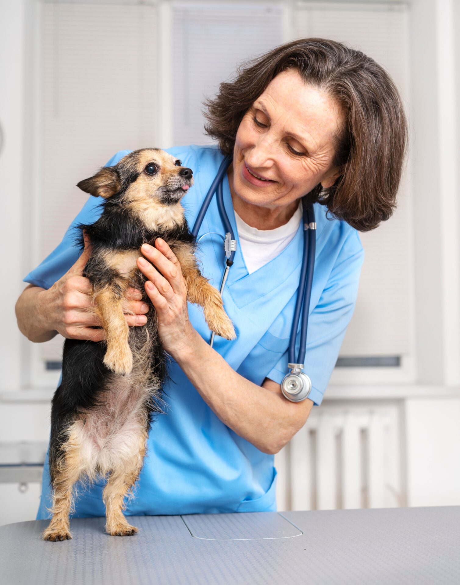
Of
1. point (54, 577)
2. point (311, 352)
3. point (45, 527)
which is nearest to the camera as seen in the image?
point (54, 577)

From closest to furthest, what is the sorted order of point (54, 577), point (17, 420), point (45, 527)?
1. point (54, 577)
2. point (45, 527)
3. point (17, 420)

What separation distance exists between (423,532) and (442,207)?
1.69 m

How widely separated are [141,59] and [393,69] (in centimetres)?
129

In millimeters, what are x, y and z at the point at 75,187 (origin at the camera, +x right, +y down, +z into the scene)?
(-756, -513, 2514)

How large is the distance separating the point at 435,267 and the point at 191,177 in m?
1.66

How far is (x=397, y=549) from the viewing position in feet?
3.51

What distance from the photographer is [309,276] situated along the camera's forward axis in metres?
1.38

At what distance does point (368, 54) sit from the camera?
2686mm

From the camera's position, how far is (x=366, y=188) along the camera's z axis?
1.35m

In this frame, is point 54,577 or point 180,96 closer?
point 54,577

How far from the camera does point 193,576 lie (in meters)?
0.91

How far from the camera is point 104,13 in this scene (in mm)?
2535

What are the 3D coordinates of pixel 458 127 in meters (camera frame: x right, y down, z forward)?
(1.11, -0.81, 2.51)

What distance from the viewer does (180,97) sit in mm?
2650

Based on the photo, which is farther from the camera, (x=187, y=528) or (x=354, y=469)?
(x=354, y=469)

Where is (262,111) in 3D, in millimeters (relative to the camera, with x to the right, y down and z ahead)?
(79, -437, 1238)

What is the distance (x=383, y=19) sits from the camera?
2.64 m

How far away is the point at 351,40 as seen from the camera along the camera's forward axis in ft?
8.63

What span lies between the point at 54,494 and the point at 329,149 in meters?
1.05

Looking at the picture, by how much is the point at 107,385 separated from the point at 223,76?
202cm

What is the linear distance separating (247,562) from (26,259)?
1.84 meters

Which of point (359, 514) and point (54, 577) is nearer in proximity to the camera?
point (54, 577)
